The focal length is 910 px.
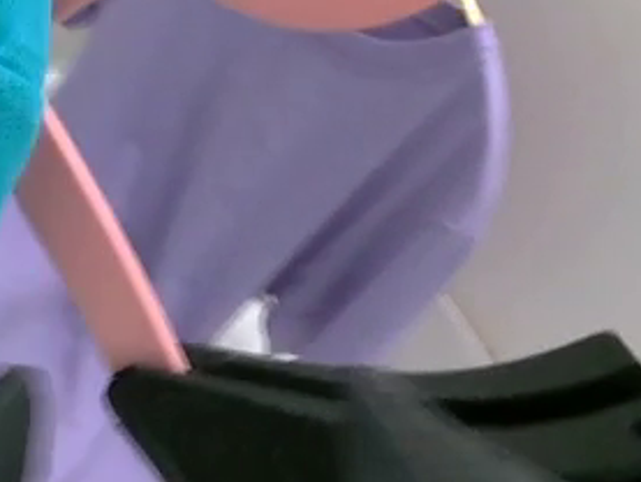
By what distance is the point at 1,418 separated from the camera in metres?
0.121

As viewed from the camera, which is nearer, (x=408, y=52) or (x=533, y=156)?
(x=408, y=52)

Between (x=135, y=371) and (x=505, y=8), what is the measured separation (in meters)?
0.678

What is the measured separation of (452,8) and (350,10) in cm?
49.9

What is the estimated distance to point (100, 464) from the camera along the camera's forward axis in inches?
27.42

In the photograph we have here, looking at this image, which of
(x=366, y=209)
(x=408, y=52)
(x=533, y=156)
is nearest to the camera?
(x=408, y=52)

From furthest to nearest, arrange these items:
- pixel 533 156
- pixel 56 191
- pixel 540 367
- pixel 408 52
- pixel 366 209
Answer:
pixel 533 156
pixel 366 209
pixel 408 52
pixel 540 367
pixel 56 191

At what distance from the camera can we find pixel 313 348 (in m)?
0.744

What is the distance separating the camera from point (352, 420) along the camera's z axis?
0.143m

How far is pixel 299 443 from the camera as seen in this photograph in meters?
0.187

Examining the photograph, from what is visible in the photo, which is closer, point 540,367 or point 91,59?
point 540,367

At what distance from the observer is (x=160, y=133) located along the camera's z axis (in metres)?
0.749

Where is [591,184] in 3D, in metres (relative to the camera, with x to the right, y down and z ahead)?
(0.224, -0.047, 0.788)

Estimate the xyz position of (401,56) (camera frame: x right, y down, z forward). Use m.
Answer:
(0.055, -0.128, 0.649)

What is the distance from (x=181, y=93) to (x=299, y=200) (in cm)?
13.4

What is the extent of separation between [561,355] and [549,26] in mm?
601

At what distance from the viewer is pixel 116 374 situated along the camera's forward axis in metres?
0.189

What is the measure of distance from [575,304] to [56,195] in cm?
69.7

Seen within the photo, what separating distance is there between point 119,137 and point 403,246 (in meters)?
0.257

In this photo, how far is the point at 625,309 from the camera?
0.792 m

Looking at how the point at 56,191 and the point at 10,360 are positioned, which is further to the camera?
the point at 10,360

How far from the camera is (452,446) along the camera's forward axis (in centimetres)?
10.5

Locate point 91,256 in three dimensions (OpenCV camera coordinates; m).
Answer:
(-0.047, 0.003, 0.184)
